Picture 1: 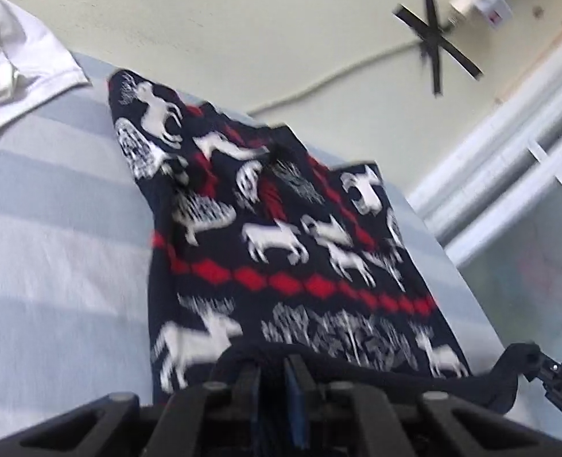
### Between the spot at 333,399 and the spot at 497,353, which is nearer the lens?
the spot at 333,399

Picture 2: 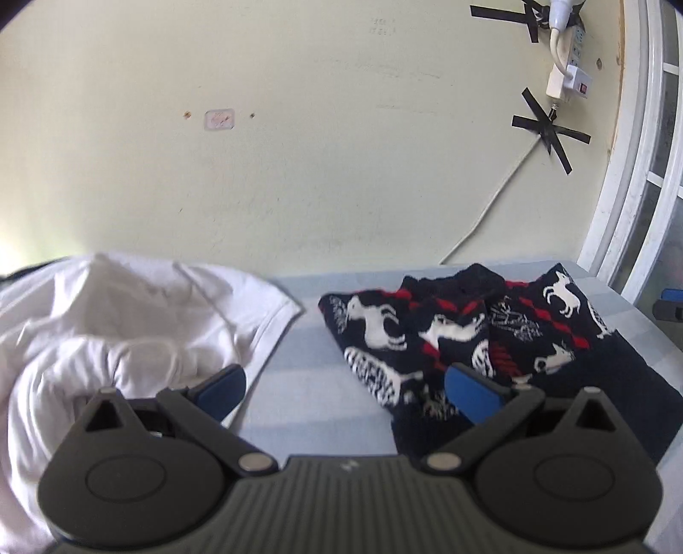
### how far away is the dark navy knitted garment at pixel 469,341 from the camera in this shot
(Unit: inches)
10.5 inches

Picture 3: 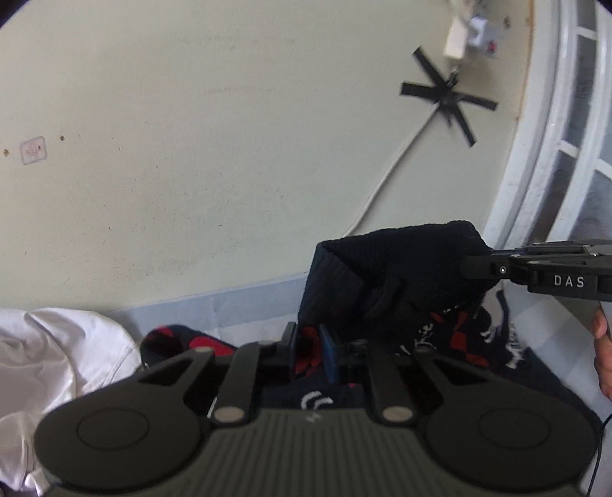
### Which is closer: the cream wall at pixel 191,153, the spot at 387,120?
the cream wall at pixel 191,153

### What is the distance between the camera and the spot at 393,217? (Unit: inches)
16.4 inches

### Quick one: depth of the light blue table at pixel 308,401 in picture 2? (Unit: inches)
10.1 inches

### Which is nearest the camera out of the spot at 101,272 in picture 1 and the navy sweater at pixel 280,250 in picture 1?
the spot at 101,272 in picture 1

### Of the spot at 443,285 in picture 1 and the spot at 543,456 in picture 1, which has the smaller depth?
the spot at 543,456 in picture 1

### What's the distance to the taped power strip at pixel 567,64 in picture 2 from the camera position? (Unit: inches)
11.3 inches

